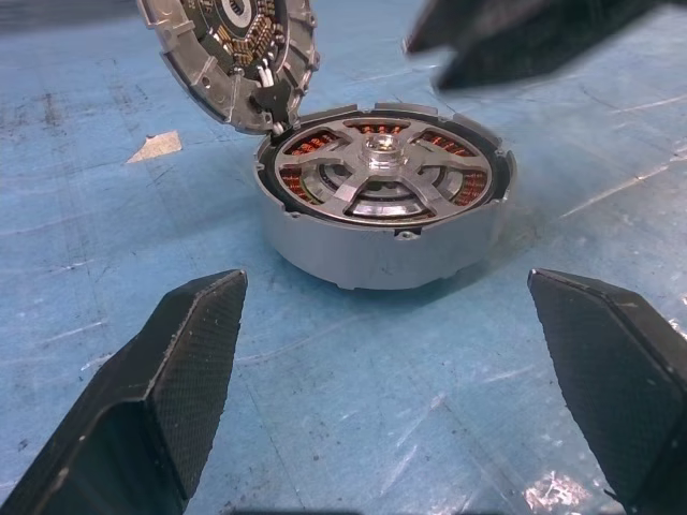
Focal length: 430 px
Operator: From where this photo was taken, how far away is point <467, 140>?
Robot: approximately 16.7 cm
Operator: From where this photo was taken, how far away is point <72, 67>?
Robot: approximately 31.8 cm
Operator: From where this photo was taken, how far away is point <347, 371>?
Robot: approximately 12.5 cm
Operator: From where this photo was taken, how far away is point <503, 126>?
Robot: approximately 23.6 cm
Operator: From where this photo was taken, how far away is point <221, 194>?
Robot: approximately 19.2 cm
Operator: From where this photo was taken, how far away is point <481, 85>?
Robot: approximately 11.3 cm
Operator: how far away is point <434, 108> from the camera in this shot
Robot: approximately 18.3 cm
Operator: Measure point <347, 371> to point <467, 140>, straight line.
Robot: approximately 10.2 cm
